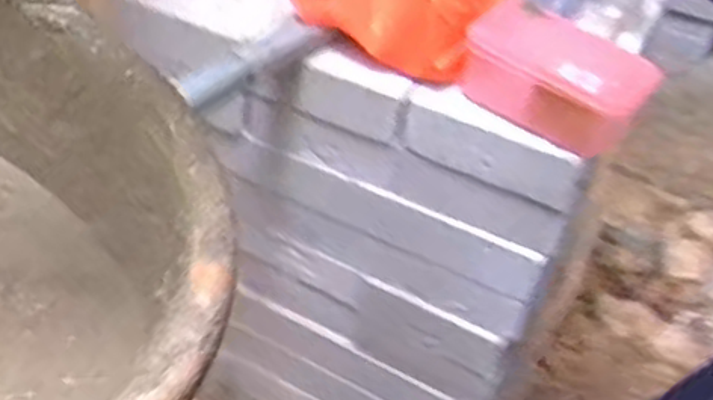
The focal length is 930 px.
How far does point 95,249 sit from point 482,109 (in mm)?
667

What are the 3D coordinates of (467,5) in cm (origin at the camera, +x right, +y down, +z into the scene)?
(11.6, -20.4, 97.1)

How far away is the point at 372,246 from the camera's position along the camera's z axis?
1150 mm

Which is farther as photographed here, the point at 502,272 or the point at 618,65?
the point at 502,272

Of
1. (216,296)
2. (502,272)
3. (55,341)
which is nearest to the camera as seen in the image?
(216,296)

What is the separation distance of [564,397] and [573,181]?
826mm

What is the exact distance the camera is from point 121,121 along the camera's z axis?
325 millimetres

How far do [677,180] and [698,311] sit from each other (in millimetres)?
372

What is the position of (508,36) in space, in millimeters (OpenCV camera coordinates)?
(150, -162, 922)

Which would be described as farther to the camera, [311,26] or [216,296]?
[311,26]

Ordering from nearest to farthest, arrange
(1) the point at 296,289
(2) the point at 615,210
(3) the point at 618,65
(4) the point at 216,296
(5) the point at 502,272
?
(4) the point at 216,296
(3) the point at 618,65
(5) the point at 502,272
(1) the point at 296,289
(2) the point at 615,210

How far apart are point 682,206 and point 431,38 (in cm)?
131.0

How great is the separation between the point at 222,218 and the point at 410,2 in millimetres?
732

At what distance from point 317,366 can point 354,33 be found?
0.529m

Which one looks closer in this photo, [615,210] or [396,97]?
[396,97]

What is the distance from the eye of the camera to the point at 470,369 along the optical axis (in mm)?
1174

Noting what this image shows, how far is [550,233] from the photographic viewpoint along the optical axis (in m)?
1.014

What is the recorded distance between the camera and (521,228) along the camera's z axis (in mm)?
1025

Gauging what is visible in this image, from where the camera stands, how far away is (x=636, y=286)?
1964mm

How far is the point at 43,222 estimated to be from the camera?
1.197 ft

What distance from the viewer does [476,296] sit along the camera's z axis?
3.647 ft

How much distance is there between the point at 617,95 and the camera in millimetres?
920

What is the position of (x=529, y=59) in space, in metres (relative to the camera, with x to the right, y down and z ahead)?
(0.169, -0.138, 0.915)
